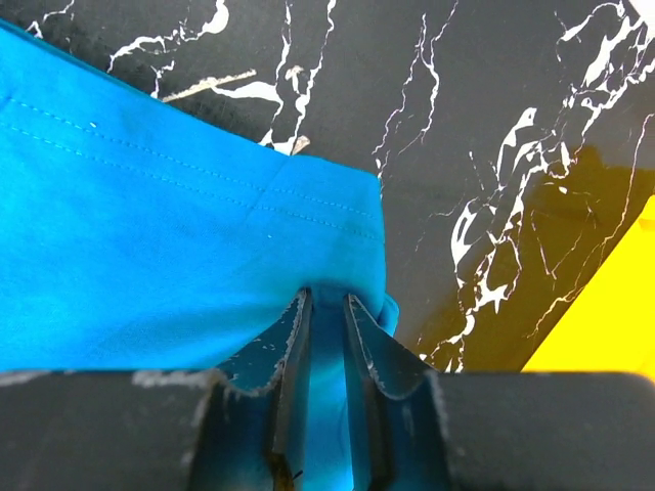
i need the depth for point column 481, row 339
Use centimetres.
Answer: around 19.9 cm
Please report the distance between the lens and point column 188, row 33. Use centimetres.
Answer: around 11.9 cm
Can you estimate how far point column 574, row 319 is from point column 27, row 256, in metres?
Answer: around 0.241 m
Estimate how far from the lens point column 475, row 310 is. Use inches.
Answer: around 7.6 in
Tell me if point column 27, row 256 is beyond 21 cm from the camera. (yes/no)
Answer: no
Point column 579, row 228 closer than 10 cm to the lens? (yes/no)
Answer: no
